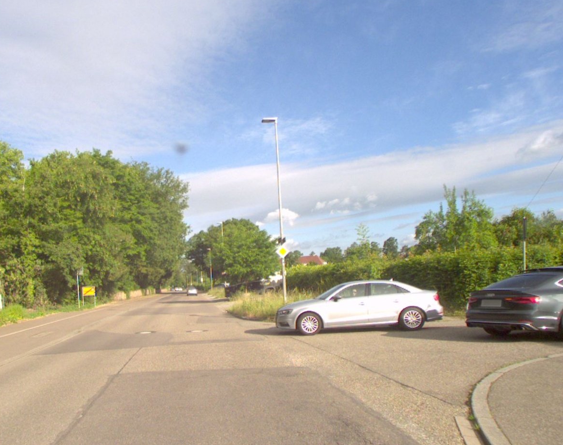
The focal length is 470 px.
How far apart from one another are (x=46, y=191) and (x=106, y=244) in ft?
22.2

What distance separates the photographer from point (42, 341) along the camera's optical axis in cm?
1330

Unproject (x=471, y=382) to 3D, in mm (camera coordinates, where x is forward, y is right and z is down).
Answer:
(6491, 2330, 2043)

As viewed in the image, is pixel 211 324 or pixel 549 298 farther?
pixel 211 324

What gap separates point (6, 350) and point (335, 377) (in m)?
9.24

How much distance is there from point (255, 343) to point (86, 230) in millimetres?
29735

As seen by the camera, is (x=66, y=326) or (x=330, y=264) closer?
(x=66, y=326)

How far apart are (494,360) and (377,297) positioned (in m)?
5.18

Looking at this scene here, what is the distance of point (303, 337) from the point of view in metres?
12.0

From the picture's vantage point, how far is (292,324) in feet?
42.4

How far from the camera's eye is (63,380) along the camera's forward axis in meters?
6.85

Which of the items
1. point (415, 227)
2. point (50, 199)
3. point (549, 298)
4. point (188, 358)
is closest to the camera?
point (188, 358)

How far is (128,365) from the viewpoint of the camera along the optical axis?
8051mm

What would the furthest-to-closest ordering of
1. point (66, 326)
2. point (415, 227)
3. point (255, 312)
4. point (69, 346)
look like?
1. point (415, 227)
2. point (255, 312)
3. point (66, 326)
4. point (69, 346)

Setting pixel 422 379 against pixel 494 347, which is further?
pixel 494 347

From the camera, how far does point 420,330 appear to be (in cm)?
1280

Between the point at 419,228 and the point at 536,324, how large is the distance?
63.6 ft

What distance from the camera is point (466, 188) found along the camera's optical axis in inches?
1105

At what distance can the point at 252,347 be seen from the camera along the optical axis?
10293mm

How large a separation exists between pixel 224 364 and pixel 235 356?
0.89m

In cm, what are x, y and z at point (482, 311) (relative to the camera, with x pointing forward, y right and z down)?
(1026, 380, 180)

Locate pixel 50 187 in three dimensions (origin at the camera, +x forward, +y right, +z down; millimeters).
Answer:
(31886, -16973, -2734)

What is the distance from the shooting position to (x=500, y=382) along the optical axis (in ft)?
20.8
